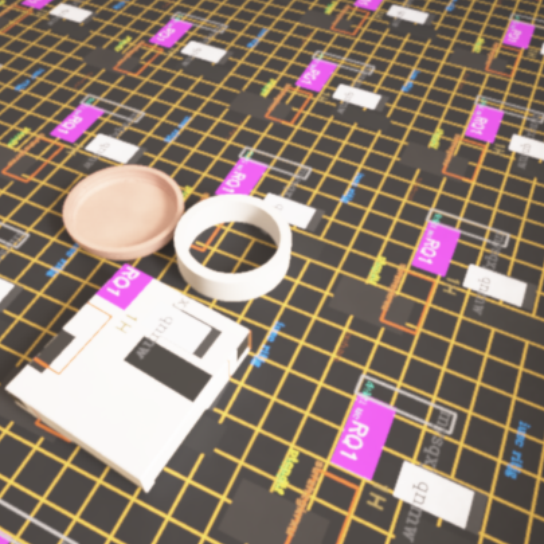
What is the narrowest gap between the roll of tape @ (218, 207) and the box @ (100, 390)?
~0.022 meters
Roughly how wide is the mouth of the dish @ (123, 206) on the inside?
~0.090 meters
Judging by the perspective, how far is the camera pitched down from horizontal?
~52°
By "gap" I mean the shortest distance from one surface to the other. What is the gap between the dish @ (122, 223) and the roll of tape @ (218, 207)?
~0.004 meters
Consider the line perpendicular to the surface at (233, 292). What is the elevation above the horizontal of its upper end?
~0°
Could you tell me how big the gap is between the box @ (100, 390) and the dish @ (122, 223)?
~0.019 meters
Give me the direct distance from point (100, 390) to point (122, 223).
~0.166 meters
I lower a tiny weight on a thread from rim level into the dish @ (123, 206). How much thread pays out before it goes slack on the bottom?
~0.013 meters
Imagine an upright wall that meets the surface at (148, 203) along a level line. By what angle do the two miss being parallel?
~90°
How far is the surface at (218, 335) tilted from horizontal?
~0°
